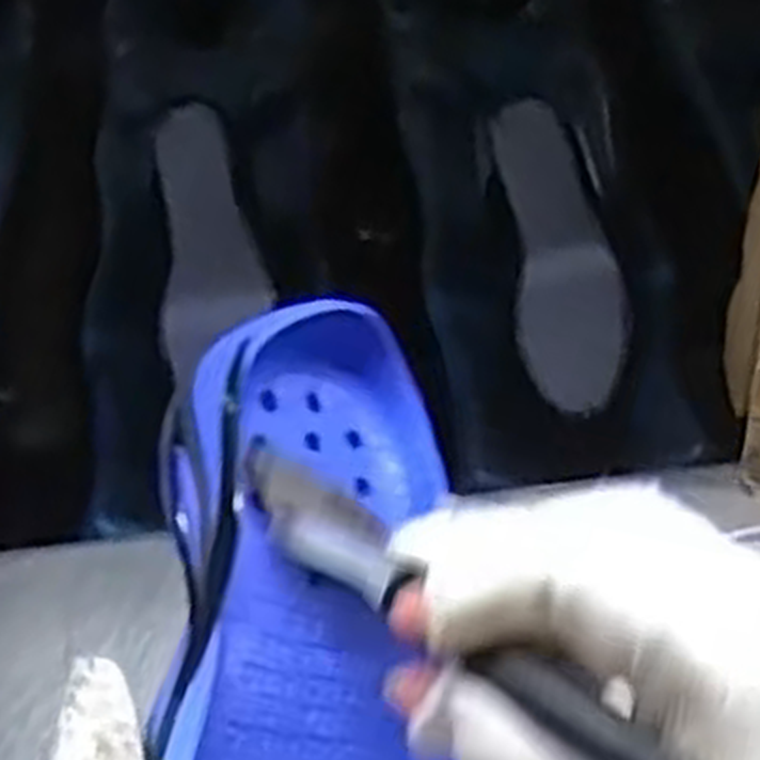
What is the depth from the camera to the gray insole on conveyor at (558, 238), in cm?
75.6
